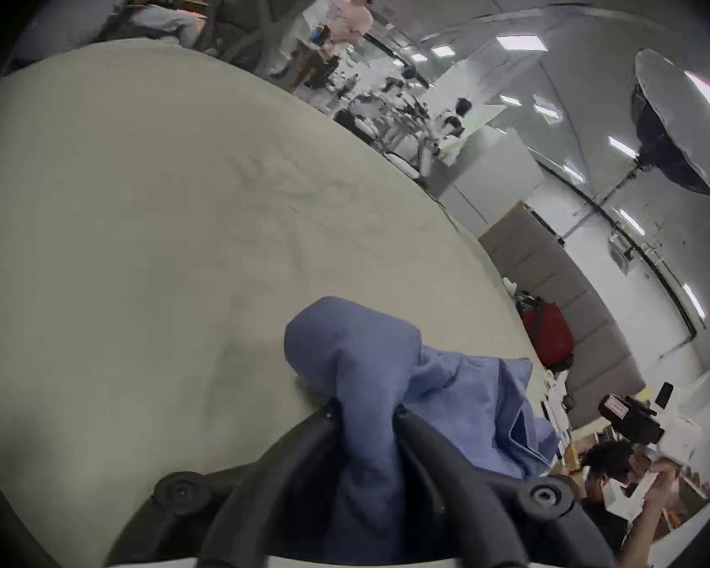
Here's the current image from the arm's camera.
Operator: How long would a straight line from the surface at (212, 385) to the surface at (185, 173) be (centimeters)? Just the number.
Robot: 19.5
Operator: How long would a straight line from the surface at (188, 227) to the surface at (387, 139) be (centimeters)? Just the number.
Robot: 425.4
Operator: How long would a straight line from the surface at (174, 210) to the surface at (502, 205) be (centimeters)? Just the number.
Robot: 388.4
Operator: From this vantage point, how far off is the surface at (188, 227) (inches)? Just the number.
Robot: 6.0
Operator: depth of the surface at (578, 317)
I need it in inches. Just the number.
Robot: 27.8
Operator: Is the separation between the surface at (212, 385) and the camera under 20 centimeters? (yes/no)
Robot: Yes.
